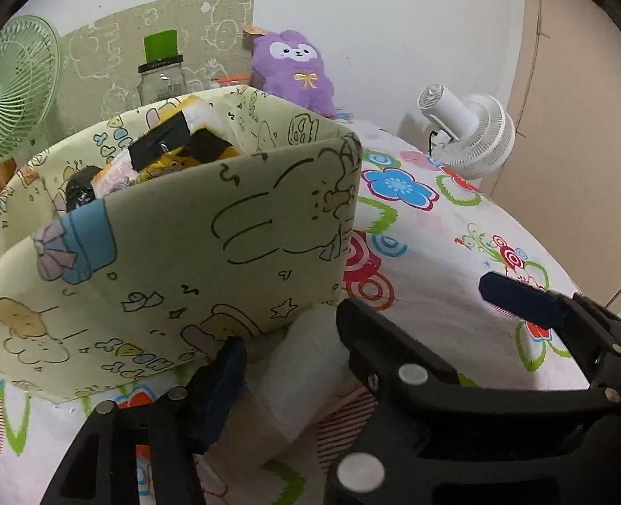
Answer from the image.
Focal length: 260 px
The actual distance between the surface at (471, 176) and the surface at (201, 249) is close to 72 centimetres.
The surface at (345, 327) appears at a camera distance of 9 centimetres.
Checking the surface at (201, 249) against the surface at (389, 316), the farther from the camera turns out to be the surface at (389, 316).
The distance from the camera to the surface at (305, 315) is 12 centimetres.
